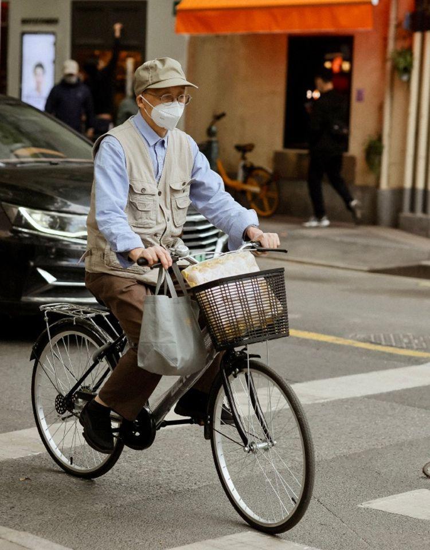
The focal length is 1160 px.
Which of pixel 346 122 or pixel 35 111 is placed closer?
pixel 35 111

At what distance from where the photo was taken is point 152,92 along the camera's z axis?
487 centimetres

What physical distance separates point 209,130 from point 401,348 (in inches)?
305

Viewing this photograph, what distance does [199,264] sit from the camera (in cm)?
452

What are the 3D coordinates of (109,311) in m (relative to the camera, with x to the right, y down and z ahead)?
(-0.47, 0.17, 5.20)

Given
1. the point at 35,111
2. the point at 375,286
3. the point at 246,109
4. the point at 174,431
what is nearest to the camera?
the point at 174,431

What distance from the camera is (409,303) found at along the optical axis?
35.5ft

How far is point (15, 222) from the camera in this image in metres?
8.03

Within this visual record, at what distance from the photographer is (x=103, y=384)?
5145 mm

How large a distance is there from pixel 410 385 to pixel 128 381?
10.0ft

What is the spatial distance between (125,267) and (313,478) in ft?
3.77

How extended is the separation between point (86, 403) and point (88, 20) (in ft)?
53.3

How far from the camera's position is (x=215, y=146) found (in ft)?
49.8

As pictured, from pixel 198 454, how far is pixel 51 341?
955 mm

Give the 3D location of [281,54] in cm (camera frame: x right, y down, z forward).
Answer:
(103, -341, 1794)

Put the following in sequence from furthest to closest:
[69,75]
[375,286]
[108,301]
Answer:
[69,75] > [375,286] > [108,301]

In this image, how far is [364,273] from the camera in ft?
42.7

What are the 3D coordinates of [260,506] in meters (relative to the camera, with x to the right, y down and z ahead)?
(0.18, 0.94, 4.70)

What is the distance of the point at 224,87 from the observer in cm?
1864

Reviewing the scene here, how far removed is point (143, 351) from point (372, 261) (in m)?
9.40

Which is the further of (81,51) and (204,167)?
(81,51)

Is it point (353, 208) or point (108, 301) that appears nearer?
point (108, 301)

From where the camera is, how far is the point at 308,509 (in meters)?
4.96
